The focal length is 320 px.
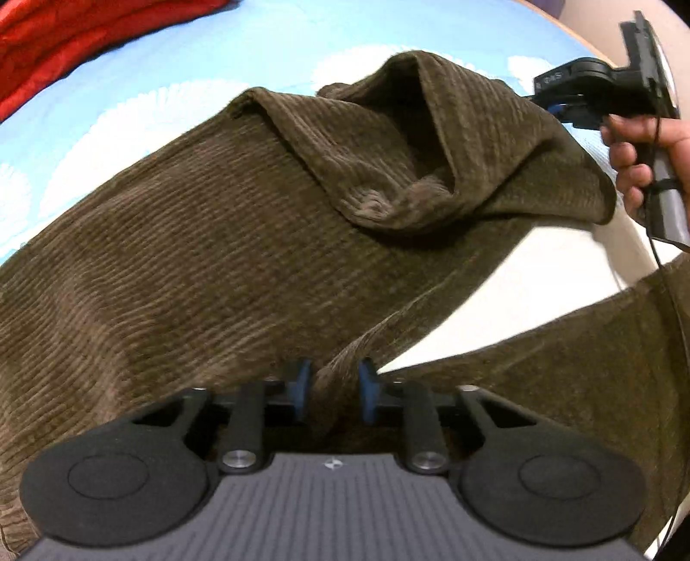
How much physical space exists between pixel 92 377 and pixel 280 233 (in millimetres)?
160

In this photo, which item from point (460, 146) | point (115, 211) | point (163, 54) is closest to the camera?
point (460, 146)

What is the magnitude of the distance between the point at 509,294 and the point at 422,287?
6.7cm

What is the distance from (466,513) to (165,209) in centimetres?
23.5

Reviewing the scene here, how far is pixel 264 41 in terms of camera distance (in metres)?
0.332

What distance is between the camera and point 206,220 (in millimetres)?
199

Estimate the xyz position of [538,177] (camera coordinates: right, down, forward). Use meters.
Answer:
(0.153, -0.084, 0.200)

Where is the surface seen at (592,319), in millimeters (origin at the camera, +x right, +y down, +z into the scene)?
(197, 25, 190)

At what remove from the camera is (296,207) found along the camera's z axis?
0.672 feet

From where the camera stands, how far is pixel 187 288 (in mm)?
181

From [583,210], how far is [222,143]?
0.995 ft

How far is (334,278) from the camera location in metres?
0.189

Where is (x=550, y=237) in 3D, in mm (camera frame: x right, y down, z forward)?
(174, -41, 219)

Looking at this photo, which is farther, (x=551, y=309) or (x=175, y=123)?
(x=175, y=123)

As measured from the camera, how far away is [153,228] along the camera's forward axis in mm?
194

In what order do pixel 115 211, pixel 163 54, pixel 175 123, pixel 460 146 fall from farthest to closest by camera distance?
pixel 163 54
pixel 175 123
pixel 115 211
pixel 460 146

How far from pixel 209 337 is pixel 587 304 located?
272mm

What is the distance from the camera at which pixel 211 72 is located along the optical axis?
0.298 meters

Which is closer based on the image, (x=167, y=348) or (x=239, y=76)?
(x=167, y=348)

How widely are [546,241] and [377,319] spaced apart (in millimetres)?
159

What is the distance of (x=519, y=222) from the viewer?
0.209 m

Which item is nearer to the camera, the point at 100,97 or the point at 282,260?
the point at 282,260

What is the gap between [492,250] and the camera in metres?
0.203
